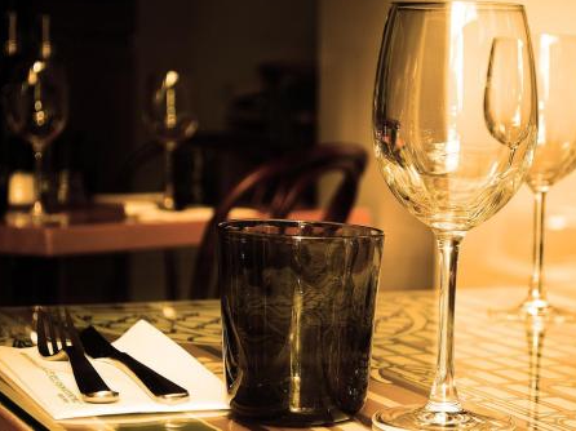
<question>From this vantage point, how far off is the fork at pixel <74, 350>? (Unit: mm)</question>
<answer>Estimated at 1057mm.</answer>
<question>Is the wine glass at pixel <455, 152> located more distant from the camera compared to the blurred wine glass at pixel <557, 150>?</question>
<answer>no</answer>
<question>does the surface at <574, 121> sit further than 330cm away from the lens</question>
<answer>no</answer>
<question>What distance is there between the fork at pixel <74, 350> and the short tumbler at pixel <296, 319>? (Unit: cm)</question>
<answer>~15cm</answer>
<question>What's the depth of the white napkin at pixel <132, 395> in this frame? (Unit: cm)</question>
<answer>Somewhere near 100cm.</answer>
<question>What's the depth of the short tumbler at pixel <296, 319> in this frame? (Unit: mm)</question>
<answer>About 976mm from the camera.</answer>
